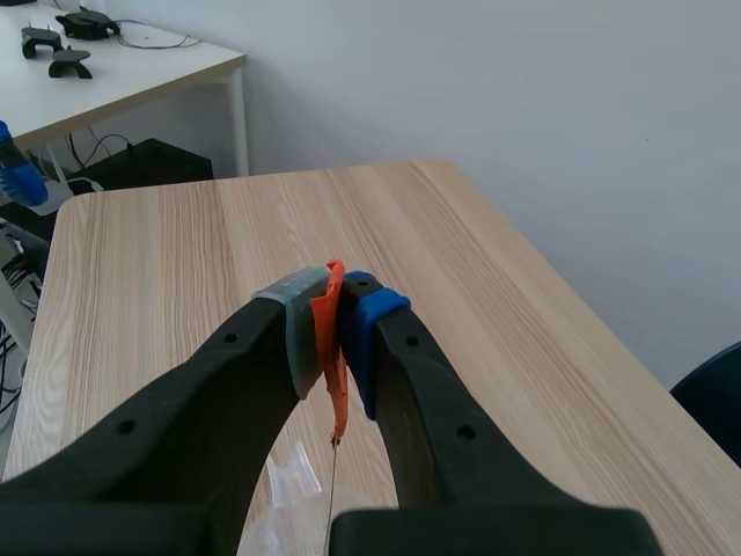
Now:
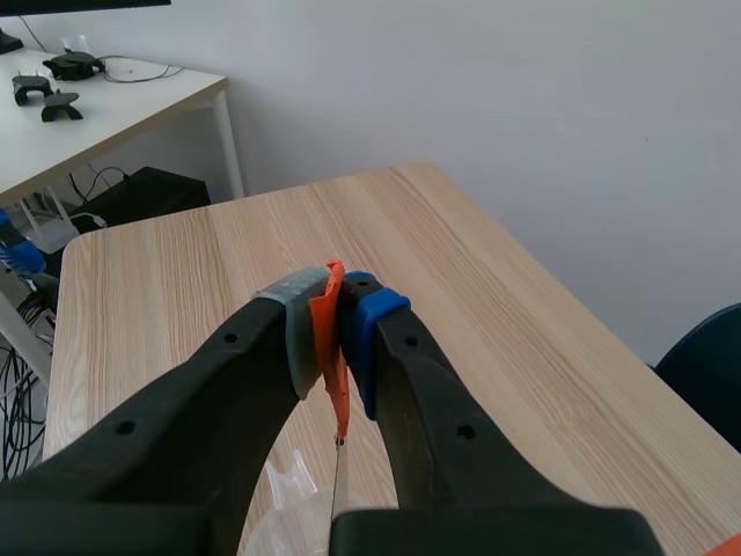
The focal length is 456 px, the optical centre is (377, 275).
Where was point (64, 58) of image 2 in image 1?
[78, 16]
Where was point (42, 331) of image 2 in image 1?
[24, 297]
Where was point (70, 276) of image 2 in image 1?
[63, 236]
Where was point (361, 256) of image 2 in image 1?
[374, 247]
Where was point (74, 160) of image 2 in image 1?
[79, 118]
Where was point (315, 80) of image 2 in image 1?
[336, 66]
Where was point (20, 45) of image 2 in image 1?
[33, 1]
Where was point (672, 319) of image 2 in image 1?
[672, 346]
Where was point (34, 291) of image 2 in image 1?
[20, 253]
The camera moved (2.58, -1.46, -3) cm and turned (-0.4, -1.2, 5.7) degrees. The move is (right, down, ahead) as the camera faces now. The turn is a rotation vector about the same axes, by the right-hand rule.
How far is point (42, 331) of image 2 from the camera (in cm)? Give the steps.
In image 1: (24, 297)
Lens distortion: too large to triangulate
Depth ≈ 114.0 cm
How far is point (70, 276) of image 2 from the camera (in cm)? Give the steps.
In image 1: (63, 236)
Lens distortion: small
With the camera's turn undone = (63, 236) rotated by (0.4, 1.2, -5.7) degrees = (74, 264)
Parallax in y = 264 - 276 = -12 px
Pixels from centre = 264 - 275 = -11 px
Depth = (focal length * move down - pixels from centre * move ahead) / parallax = (456 * (-1.46) - (-11) * (-3)) / (-12) = (-665.76 - 33) / (-12) = -698.76 / (-12) = 58.2 cm
